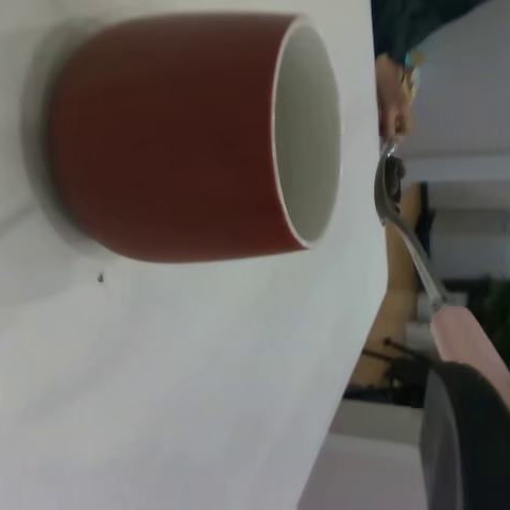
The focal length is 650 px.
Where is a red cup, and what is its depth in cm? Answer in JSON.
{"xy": [194, 126], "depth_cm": 20.4}
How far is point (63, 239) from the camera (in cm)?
24.7
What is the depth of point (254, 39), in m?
0.205
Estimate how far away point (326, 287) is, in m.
0.575
